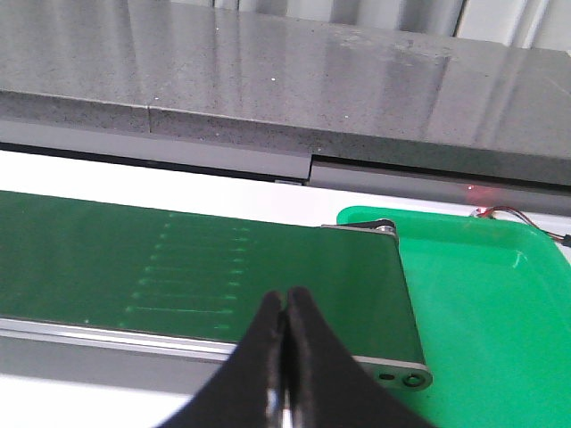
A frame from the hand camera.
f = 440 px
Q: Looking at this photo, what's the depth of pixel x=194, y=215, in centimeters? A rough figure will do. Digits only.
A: 43
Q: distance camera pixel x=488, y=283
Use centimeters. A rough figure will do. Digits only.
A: 50
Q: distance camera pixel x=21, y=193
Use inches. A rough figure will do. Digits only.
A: 17
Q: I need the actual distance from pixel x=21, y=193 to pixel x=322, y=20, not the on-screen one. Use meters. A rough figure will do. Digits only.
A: 0.83
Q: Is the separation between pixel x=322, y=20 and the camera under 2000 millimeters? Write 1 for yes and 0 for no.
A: 1
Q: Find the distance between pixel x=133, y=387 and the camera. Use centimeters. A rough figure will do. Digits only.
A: 36
